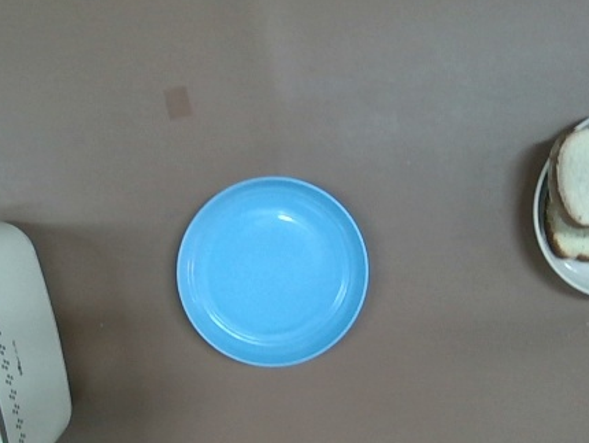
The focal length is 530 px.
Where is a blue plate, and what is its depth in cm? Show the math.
Pixel: (273, 264)
Opposite edges: (205, 339), (339, 205)
Size in pixels = sqrt((339 - 205)^2 + (339 - 205)^2) = 190 px
True size: about 19.7 cm
Depth = focal length * true size / size in pixels = 530 * 19.7 / 190 = 55.0 cm
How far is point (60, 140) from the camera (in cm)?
55.4
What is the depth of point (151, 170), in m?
0.559
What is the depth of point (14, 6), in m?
0.533
